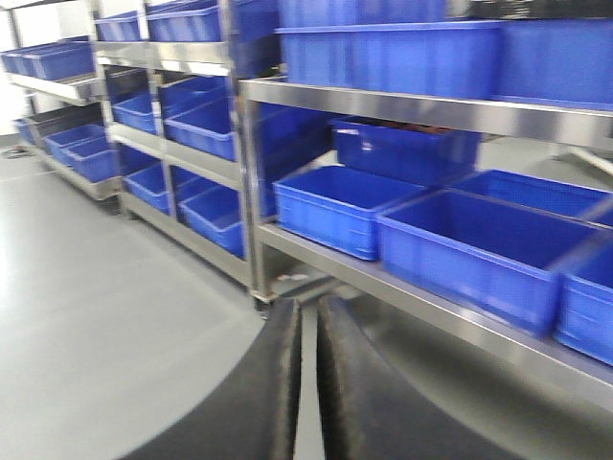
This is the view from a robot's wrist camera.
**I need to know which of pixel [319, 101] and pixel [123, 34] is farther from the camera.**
Pixel [123, 34].

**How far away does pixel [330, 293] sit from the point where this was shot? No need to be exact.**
2.0 metres.

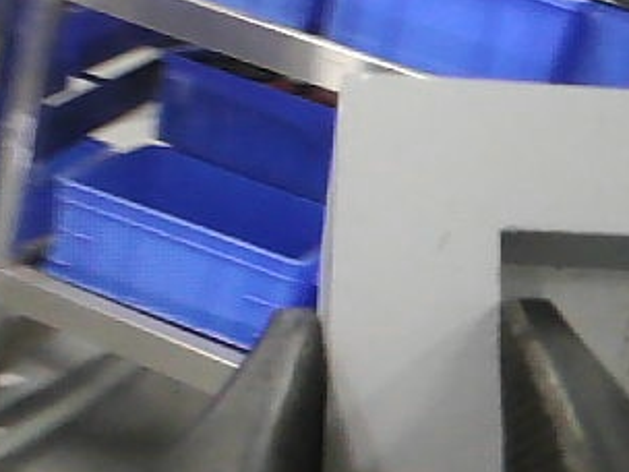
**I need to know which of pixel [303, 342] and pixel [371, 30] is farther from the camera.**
Pixel [371, 30].

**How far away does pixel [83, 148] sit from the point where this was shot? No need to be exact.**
1.9 metres.

